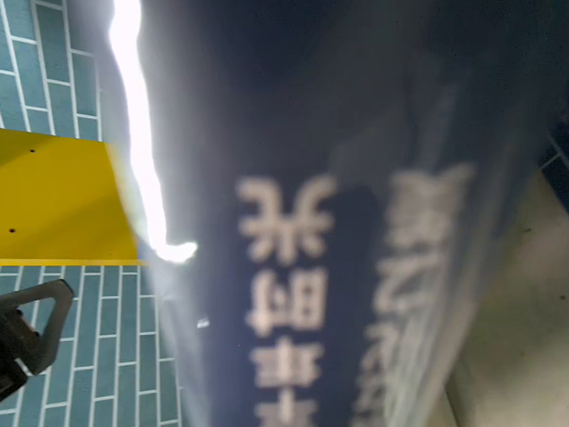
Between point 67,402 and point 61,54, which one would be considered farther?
point 67,402

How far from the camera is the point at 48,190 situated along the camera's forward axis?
0.467 m

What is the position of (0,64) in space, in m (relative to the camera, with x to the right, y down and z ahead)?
(-0.410, -0.199, 0.542)

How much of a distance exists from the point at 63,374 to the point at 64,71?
52.8 centimetres

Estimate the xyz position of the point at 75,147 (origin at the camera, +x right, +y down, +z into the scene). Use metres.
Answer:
(-0.301, -0.087, 0.531)

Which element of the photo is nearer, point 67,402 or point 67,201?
point 67,201

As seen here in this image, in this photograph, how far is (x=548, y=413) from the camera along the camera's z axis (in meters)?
0.131

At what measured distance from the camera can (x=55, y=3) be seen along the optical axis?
1.700ft

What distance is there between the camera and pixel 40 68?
0.564 meters

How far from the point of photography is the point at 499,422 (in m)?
0.148

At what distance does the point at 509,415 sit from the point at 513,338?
31mm

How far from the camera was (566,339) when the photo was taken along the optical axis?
0.419 feet

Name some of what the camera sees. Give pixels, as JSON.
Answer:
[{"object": "blurred back cover", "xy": [329, 235]}]

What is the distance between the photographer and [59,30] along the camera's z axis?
0.539 meters

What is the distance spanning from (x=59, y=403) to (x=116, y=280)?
0.254 m

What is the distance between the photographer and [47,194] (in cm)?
46.3

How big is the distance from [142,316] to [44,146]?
428 mm

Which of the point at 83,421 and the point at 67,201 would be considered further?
the point at 83,421
